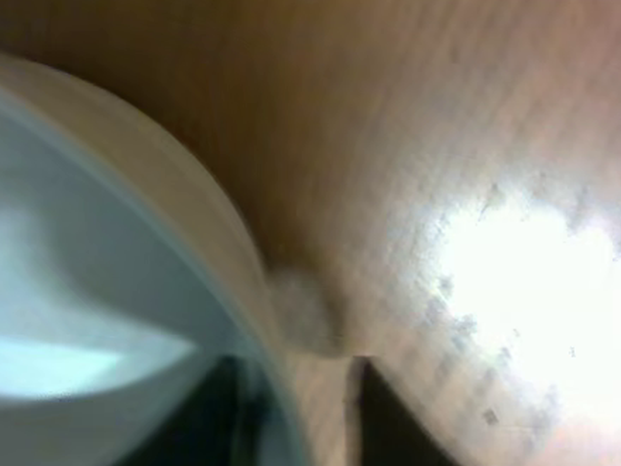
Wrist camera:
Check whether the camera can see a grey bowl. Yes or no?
yes
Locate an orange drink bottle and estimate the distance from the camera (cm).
The camera can't see the orange drink bottle from here.
